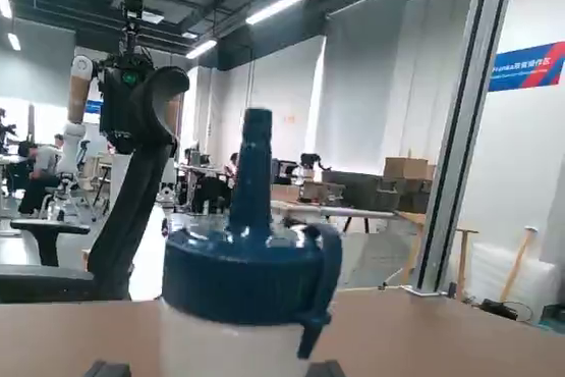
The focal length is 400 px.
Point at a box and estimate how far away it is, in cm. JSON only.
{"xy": [412, 168], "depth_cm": 278.0}
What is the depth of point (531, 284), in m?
2.884
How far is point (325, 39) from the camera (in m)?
5.318
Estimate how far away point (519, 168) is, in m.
2.995
